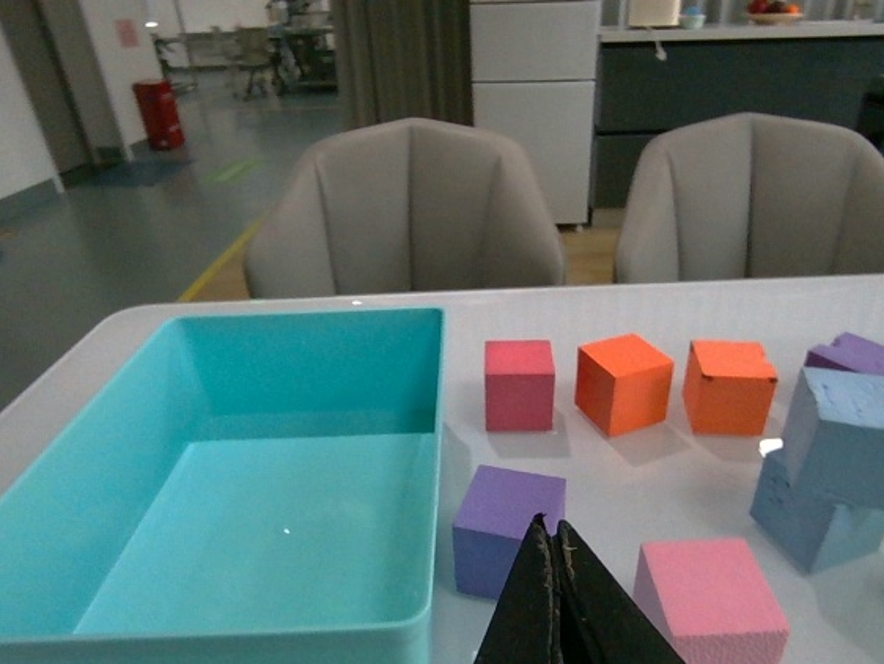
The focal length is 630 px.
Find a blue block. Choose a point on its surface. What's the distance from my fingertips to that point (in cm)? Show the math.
Where the fingertips would meet: pixel (531, 518), depth ≈ 10.2 cm
Blue block: pixel (856, 431), depth ≈ 35.1 cm
Forward = object depth − fingertip depth = 35.1 − 10.2 = 24.9 cm
Right of the fingertips ≈ 20.5 cm
Down from the fingertips ≈ 0.4 cm
Total distance = √(forward² + right² + down²) = √(24.9² + 20.5² + 0.4²) = 32.3 cm
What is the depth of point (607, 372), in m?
0.51
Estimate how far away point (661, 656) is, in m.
0.07
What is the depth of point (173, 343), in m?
0.52
